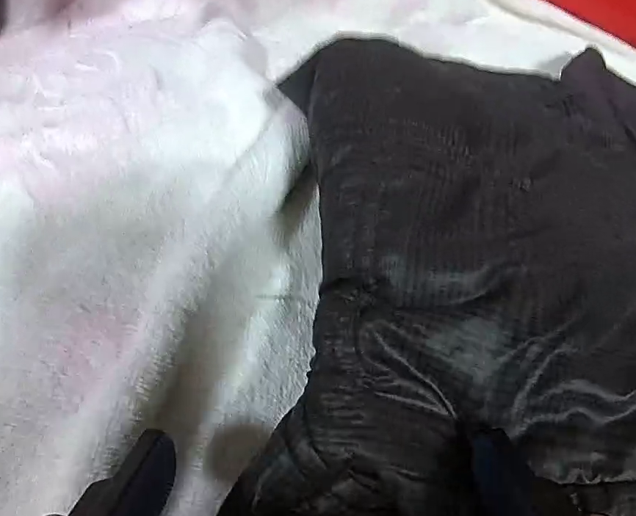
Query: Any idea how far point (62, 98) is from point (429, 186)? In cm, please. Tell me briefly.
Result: Straight-line distance, point (62, 98) to point (429, 186): 21.0 cm.
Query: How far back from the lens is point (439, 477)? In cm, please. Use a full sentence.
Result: Point (439, 477) appears at a camera distance of 9.9 cm.
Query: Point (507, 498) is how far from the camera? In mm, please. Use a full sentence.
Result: The distance between the lens and point (507, 498) is 78 mm.
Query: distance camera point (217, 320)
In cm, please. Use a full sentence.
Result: Point (217, 320) has a depth from the camera of 15.0 cm.
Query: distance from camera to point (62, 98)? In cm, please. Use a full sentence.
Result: The distance between the lens and point (62, 98) is 22.0 cm.
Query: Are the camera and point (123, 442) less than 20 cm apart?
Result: yes
